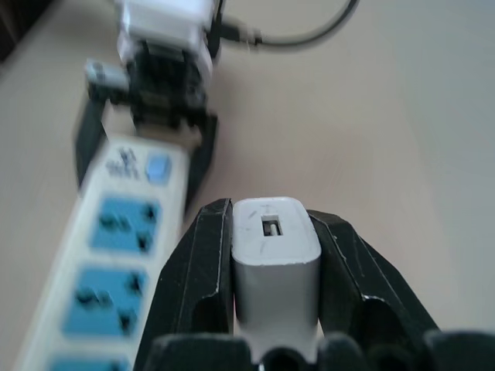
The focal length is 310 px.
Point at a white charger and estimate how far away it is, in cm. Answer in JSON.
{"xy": [275, 245], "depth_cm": 7.6}
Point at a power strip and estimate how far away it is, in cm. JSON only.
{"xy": [121, 239], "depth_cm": 16.3}
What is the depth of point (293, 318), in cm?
7.8
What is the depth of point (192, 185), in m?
0.205
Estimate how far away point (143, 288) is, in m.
0.152
